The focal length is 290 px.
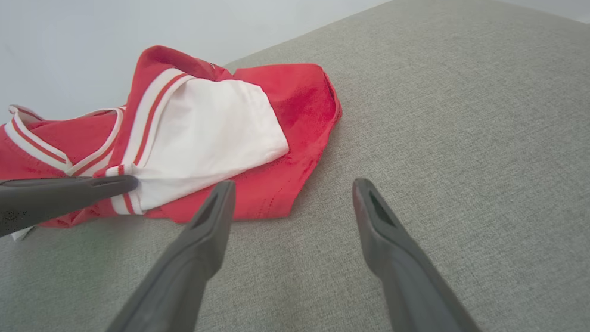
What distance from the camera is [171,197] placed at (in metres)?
0.215

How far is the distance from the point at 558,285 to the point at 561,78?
0.537 ft

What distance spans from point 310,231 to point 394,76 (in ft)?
0.556

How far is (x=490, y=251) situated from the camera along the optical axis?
0.471 feet

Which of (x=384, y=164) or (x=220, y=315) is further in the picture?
(x=384, y=164)

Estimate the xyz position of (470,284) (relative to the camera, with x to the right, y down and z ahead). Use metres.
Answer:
(0.087, 0.058, 0.137)

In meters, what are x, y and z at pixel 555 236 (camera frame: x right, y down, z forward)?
(0.132, 0.036, 0.138)

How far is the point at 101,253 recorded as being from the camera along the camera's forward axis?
215 millimetres

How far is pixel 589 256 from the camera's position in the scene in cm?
12.8

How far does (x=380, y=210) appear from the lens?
9.4 cm

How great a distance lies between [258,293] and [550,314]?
144 mm

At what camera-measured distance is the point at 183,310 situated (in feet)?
0.220

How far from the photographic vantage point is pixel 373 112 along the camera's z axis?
0.238 metres

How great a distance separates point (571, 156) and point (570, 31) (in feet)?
0.561

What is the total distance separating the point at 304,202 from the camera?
0.197 metres

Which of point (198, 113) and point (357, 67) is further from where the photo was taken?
point (357, 67)

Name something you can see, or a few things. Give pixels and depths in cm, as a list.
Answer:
- garment (304, 105): 23.4 cm

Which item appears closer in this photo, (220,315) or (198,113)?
(220,315)
